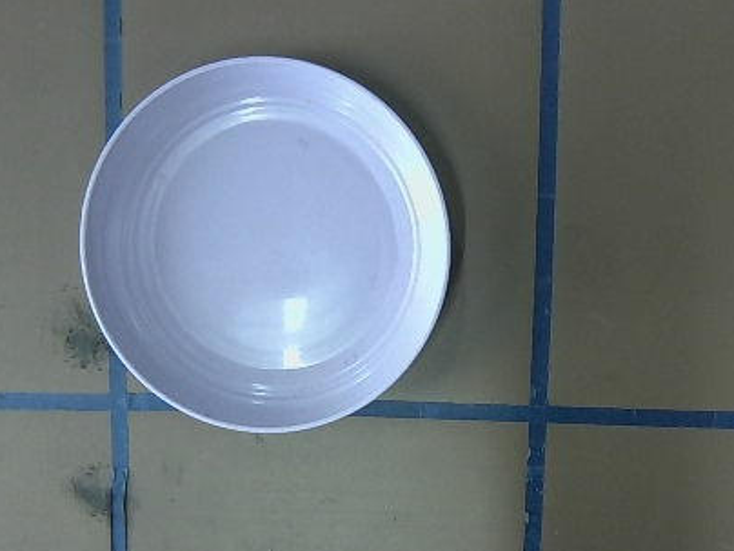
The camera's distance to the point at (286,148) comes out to 47.4cm.
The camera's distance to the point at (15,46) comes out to 49.5cm.
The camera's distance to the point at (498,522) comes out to 47.3cm.
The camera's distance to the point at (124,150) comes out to 46.8cm.
